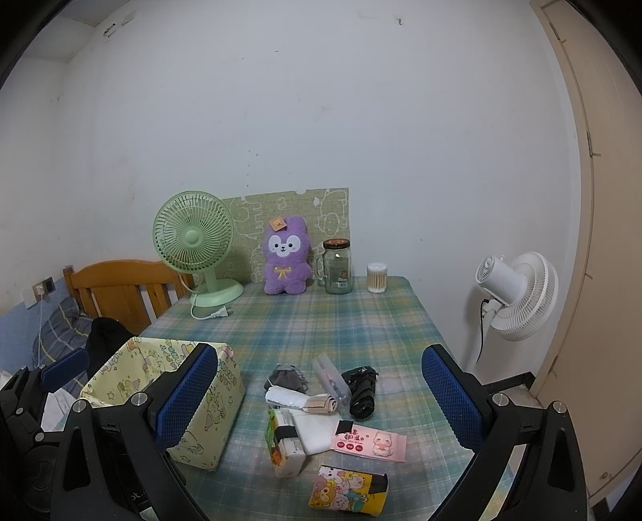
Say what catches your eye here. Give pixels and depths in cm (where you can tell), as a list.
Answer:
- cartoon tissue pack [347,495]
- white roll [299,398]: 28.5 cm
- grey cloth [287,379]: 33.6 cm
- green tissue pack [284,442]: 21.4 cm
- white floor fan [518,296]: 55.2 cm
- pink wipes pack [368,440]: 24.0 cm

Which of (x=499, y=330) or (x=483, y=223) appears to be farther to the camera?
(x=483, y=223)

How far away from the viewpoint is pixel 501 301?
0.601 meters

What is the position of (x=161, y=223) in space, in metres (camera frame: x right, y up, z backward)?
(-0.393, 0.131, -0.515)

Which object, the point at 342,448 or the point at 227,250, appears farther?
the point at 227,250

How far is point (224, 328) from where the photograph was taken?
1.770ft

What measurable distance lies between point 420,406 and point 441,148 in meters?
0.709

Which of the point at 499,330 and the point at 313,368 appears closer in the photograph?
the point at 313,368

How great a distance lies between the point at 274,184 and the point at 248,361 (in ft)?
1.676

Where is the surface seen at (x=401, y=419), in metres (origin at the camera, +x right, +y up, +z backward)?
(0.112, -0.194, -0.282)

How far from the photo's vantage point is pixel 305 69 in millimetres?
560

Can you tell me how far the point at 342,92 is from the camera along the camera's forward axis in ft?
1.922

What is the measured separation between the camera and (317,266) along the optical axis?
0.778 meters

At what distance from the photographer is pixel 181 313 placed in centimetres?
61.6

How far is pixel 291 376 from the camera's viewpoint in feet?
1.118

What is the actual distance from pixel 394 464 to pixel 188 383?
0.265 metres

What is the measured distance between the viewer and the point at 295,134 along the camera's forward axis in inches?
25.25

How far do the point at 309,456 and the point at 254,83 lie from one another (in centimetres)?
90.6
